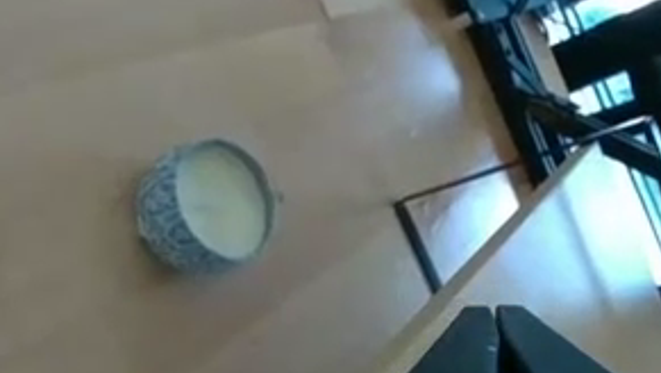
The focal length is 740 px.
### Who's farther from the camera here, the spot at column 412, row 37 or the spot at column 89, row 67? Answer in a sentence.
Measured from the camera, the farther of the spot at column 412, row 37 and the spot at column 89, row 67 is the spot at column 412, row 37.

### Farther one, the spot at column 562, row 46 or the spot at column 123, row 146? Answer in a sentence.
From the camera's viewpoint, the farther of the spot at column 562, row 46 and the spot at column 123, row 146 is the spot at column 562, row 46.

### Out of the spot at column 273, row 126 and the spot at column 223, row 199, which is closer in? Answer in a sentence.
The nearer to the camera, of the spot at column 273, row 126 and the spot at column 223, row 199, is the spot at column 223, row 199.

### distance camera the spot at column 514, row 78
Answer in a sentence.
From the lens, the spot at column 514, row 78 is about 0.648 m away.

